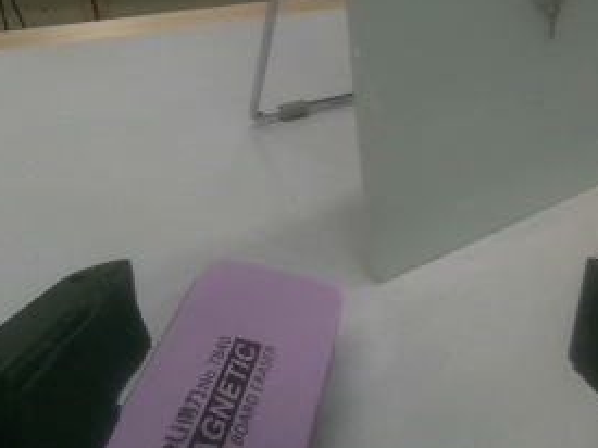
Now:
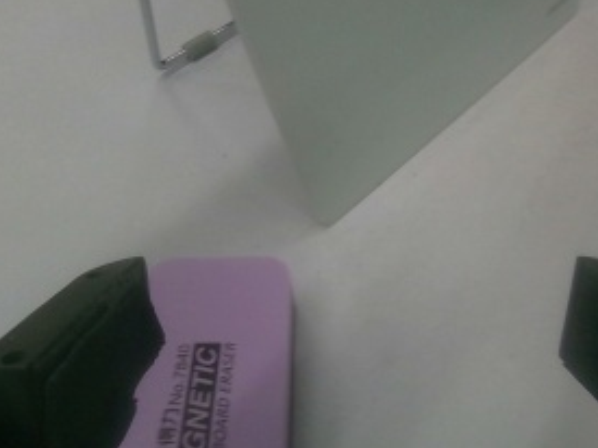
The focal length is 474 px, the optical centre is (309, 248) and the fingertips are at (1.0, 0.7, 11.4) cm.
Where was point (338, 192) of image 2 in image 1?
[398, 252]
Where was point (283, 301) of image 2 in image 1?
[330, 324]
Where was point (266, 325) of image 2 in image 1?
[310, 340]
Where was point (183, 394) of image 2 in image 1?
[213, 381]
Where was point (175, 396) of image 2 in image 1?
[204, 381]
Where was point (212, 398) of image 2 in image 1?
[242, 392]
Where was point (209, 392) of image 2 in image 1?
[240, 386]
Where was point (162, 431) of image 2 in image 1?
[183, 410]
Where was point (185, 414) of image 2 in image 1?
[211, 400]
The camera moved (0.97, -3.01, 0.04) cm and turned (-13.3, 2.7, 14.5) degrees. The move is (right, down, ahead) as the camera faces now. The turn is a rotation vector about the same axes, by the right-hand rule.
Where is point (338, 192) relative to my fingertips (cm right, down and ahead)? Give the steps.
Same point in image 1: (398, 252)
Lens distortion: small
With the camera's turn undone = (398, 252) rotated by (13.3, -2.7, -14.5) degrees = (362, 121)
Parallax in y = 121 - 192 = -71 px
Pixels from centre = 121 - 248 = -127 px
Depth = (focal length * move down - pixels from centre * move ahead) / parallax = (474 * (-3.01) - (-127) * 0.04) / (-71) = (-1426.74 - (-5.08)) / (-71) = -1421.66 / (-71) = 20.0 cm
Right of the camera = (x - centre x) * depth / focal length = (338 - 309) * 20.0 / 474 = 1.2 cm
Down from the camera = (y - centre y) * depth / focal length = (192 - 248) * 20.0 / 474 = -2.4 cm
From the fingertips = (right, down, depth) - fingertips = (1.2, -2.4, 20.0) - (1.0, 0.7, 11.4) = (0.2, -3.1, 8.6) cm
Is that point where the fingertips would close? no
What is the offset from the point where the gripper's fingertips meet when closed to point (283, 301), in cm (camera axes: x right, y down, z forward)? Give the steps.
Same point in image 1: (330, 324)
Lens distortion: small
With the camera's turn undone = (330, 324) rotated by (13.3, -2.7, -14.5) degrees = (312, 210)
Parallax in y = 210 - 301 = -91 px
Pixels from centre = 210 - 248 = -38 px
Depth = (focal length * move down - pixels from centre * move ahead) / parallax = (474 * (-3.01) - (-38) * 0.04) / (-91) = (-1426.74 - (-1.52)) / (-91) = -1425.22 / (-91) = 15.7 cm
Right of the camera = (x - centre x) * depth / focal length = (283 - 309) * 15.7 / 474 = -0.9 cm
Down from the camera = (y - centre y) * depth / focal length = (301 - 248) * 15.7 / 474 = 1.8 cm
From the fingertips = (right, down, depth) - fingertips = (-0.9, 1.8, 15.7) - (1.0, 0.7, 11.4) = (-1.9, 1.1, 4.3) cm
Is that point where the fingertips would close? no
